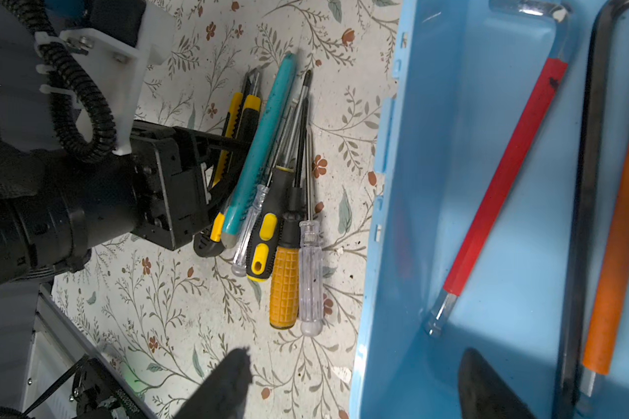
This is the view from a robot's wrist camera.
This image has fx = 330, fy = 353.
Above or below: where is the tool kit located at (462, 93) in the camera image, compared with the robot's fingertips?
above
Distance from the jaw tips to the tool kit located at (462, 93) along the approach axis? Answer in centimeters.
13.6 centimeters
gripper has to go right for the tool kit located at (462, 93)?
yes
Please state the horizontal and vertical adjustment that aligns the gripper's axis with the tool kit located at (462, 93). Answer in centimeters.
6.7 centimeters to the right, 4.0 centimeters up
